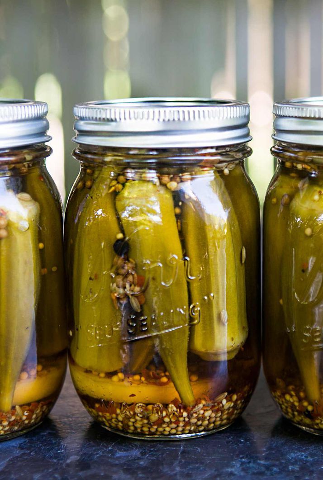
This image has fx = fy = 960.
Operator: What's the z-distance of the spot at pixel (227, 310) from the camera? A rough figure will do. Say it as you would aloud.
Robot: three hundred eighty-seven millimetres
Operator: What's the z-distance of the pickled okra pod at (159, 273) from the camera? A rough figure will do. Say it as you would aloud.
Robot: three hundred seventy-five millimetres
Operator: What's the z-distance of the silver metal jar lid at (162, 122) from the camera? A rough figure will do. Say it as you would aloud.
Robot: three hundred sixty-five millimetres
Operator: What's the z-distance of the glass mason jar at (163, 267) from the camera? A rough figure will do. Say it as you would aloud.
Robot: three hundred seventy-five millimetres
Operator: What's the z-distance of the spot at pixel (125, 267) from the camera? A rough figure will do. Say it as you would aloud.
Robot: three hundred seventy-seven millimetres
